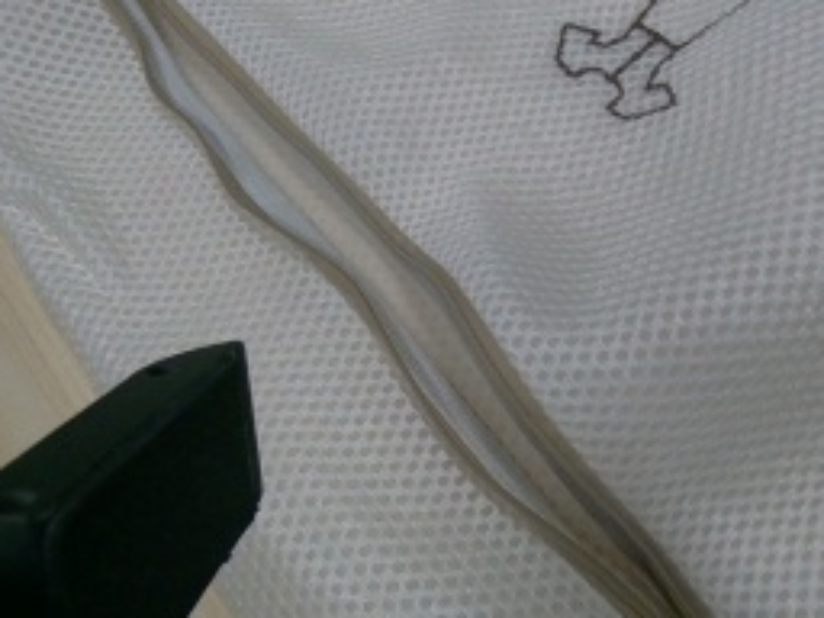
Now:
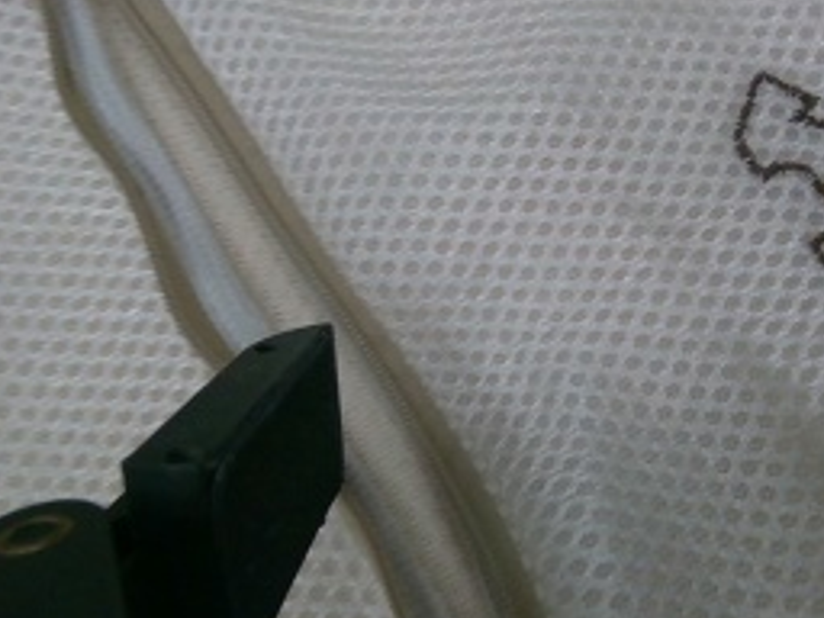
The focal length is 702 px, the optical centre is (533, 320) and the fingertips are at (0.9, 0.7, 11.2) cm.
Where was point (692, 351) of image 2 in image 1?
[543, 171]
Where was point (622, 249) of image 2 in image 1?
[495, 125]
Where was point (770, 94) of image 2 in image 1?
[573, 34]
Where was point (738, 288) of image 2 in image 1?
[566, 135]
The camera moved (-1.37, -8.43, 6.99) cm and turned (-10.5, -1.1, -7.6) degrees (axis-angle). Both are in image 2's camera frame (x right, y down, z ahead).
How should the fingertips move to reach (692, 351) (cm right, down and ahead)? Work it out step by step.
Same point in image 1: (543, 171)
Lens distortion: small
With the camera's turn undone = (543, 171) rotated by (10.5, 1.1, 7.6) degrees = (587, 33)
Shift in y = 33 - 351 = -318 px
Pixels from centre = 33 - 320 = -287 px
Depth = (focal length * move down - pixels from centre * move ahead) / shift = (702 * (-8.43) - (-287) * 6.99) / (-318) = (-5917.86 - (-2006.13)) / (-318) = -3911.73 / (-318) = 12.3 cm
Right of the camera = (x - centre x) * depth / focal length = (692 - 533) * 12.3 / 702 = 2.8 cm
Down from the camera = (y - centre y) * depth / focal length = (351 - 320) * 12.3 / 702 = 0.5 cm
Offset = (right, down, depth) - fingertips = (2.8, 0.5, 12.3) - (0.9, 0.7, 11.2) = (1.9, -0.2, 1.1) cm
Would the fingertips close on that exact spot? maybe
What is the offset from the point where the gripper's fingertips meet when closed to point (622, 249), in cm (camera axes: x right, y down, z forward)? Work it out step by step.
Same point in image 1: (495, 125)
Lens distortion: small
With the camera's turn undone = (495, 125) rotated by (10.5, 1.1, 7.6) degrees = (543, -25)
Shift in y = -25 - 249 = -274 px
Pixels from centre = -25 - 320 = -345 px
Depth = (focal length * move down - pixels from centre * move ahead) / shift = (702 * (-8.43) - (-345) * 6.99) / (-274) = (-5917.86 - (-2411.55)) / (-274) = -3506.31 / (-274) = 12.8 cm
Right of the camera = (x - centre x) * depth / focal length = (622 - 533) * 12.8 / 702 = 1.6 cm
Down from the camera = (y - centre y) * depth / focal length = (249 - 320) * 12.8 / 702 = -1.3 cm
Offset = (right, down, depth) - fingertips = (1.6, -1.3, 12.8) - (0.9, 0.7, 11.2) = (0.7, -2.0, 1.6) cm
Would the fingertips close on that exact spot? no
